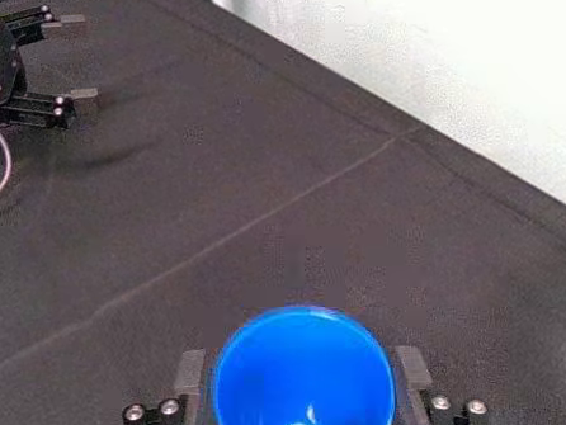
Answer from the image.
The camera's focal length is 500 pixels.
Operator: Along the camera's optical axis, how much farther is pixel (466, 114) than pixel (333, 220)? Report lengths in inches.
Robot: 14.9 inches.
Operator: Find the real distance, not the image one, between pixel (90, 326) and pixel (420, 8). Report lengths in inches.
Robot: 26.1 inches.
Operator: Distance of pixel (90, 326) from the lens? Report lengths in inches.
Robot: 12.6 inches.
